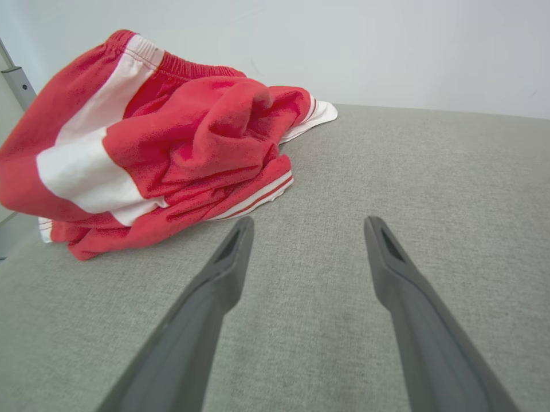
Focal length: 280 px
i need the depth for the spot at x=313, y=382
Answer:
about 13.8 cm
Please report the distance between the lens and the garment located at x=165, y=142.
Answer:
about 18.8 cm
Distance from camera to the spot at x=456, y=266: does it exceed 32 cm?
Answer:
no
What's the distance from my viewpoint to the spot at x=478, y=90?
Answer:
about 51.5 cm
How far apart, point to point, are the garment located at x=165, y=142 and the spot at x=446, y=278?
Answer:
about 20.0 cm
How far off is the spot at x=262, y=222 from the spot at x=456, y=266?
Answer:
about 14.2 cm
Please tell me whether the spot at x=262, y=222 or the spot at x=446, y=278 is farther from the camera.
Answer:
the spot at x=262, y=222
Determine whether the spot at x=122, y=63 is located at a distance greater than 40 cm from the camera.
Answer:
no
